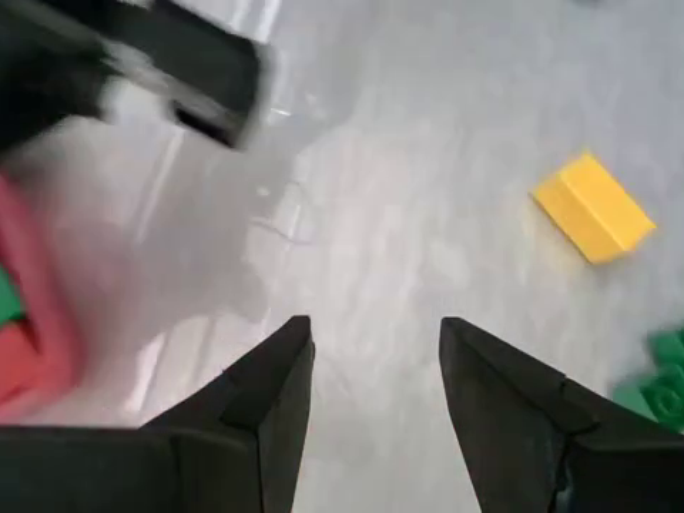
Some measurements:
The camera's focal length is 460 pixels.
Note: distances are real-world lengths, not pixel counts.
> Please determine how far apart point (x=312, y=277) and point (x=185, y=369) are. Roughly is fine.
Approximately 0.09 meters
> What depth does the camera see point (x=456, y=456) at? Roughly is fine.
Approximately 0.25 meters
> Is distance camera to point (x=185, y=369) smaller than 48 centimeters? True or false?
True
